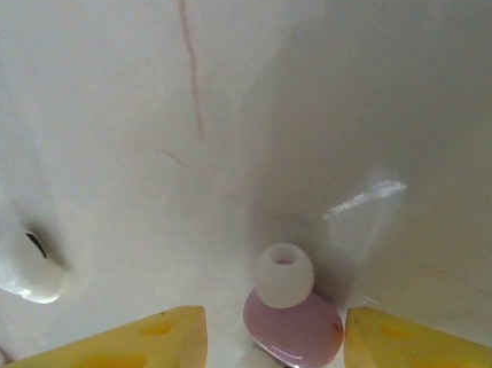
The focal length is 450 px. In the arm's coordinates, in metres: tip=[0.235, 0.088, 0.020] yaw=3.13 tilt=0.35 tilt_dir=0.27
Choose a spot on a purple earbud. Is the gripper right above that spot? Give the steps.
Purple earbud: at (297, 333)
Where the gripper would land: (276, 328)
Gap right in the image ~ 0.005 m
Gap up in the image ~ 0.002 m
Image right, in the arm's axes = (cos(yaw), sin(yaw)) = (cos(3.13), sin(3.13)) = (-1.000, 0.012)
Image up, in the arm's axes = (-sin(yaw), cos(yaw)) = (-0.012, -1.000)
Move = gap right * image right + gap up * image up = 0.005 * (-1.000, 0.012) + 0.002 * (-0.012, -1.000) = (-0.005, -0.002) m
Target = tip + move = (0.235, 0.088) + (-0.005, -0.002) = (0.230, 0.086) m
Distance to move = sqrt((-0.005)**2 + (-0.002)**2) = 0.005 m
Lined up (within 0.02 m)? 0.005 < 0.02, so yes
